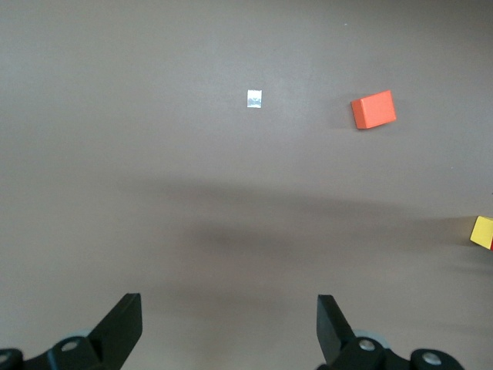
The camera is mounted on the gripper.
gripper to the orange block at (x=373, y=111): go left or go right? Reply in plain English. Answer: Horizontally, the orange block at (x=373, y=111) is offset from the gripper to the right.
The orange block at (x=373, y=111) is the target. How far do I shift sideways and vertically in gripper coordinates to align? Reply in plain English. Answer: The sideways and vertical offset from the gripper's axis to the orange block at (x=373, y=111) is 20.8 centimetres right and 15.6 centimetres up.
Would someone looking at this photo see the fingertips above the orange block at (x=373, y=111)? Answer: Nope.
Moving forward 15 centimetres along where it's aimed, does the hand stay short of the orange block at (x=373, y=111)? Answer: Yep
